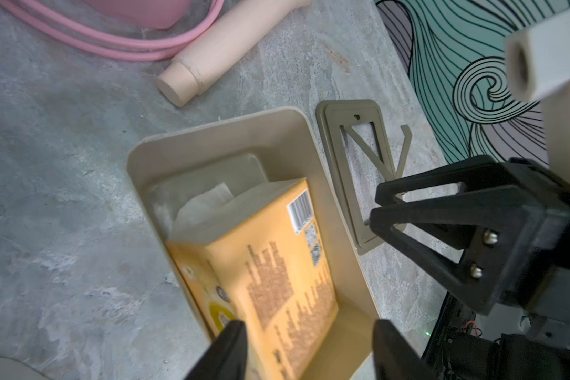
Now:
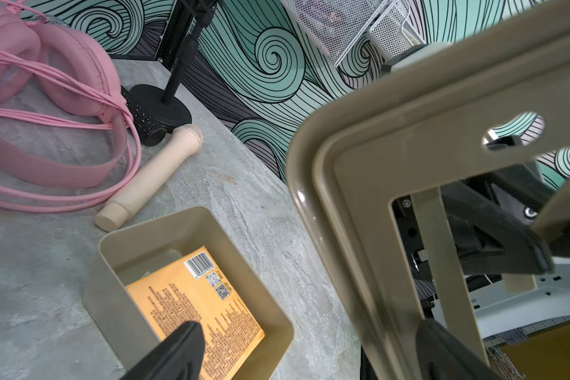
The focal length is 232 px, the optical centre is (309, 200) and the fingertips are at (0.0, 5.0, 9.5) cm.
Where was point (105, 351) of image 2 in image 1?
[155, 259]
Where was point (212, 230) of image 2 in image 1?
[307, 154]
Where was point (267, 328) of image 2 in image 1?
[341, 300]
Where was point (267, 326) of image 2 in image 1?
[343, 298]
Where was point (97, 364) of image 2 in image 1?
[145, 270]
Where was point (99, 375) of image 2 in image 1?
[146, 283]
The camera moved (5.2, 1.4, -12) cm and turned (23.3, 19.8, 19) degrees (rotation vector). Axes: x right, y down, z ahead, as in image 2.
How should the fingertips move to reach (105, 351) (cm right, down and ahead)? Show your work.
In image 1: (155, 259)
Lens distortion: small
With the camera's turn undone = (155, 259) rotated by (-23.3, -19.8, -19) degrees = (-25, 563)
Shift in y = 563 − 351 = 212 px
Pixels from centre = 563 − 200 = 363 px
Depth = (focal length × move down − pixels from centre × move ahead) / shift = (232 × 1.4 − 363 × (-12)) / 212 = (324.8 − (-4356)) / 212 = 4680.8 / 212 = 22.1 cm
Right of the camera ≈ -19.5 cm
Down from the camera ≈ 13.5 cm
From the fingertips = (right, down, depth) − fingertips = (-19.5, 13.5, 22.1) − (0.0, 5.0, 9.5) = (-19.5, 8.5, 12.6) cm
Between the fingers? no
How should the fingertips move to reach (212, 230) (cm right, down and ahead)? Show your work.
In image 1: (307, 154)
Lens distortion: small, but non-square pixels can throw off triangulation
Depth by eye ≈ 28.7 cm
Right of the camera ≈ -12.0 cm
Down from the camera ≈ 3.5 cm
From the fingertips = (right, down, depth) − fingertips = (-12.0, 3.5, 28.7) − (0.0, 5.0, 9.5) = (-12.0, -1.5, 19.2) cm
Between the fingers? no
